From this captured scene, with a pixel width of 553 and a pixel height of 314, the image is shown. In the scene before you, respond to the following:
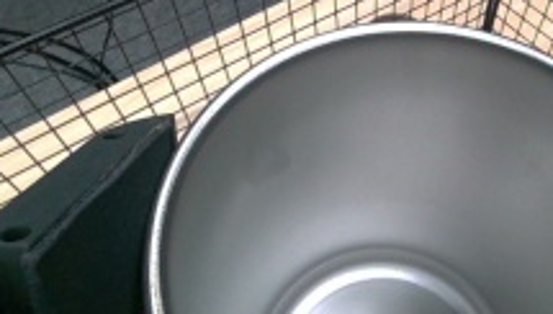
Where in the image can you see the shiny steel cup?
(435, 230)

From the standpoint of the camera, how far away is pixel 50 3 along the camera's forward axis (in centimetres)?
159.0

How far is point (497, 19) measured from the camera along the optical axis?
16.29 inches

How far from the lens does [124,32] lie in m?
1.483

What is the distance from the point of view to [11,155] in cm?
39.3

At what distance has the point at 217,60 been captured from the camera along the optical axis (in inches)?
16.54

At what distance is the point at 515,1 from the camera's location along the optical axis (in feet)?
1.379
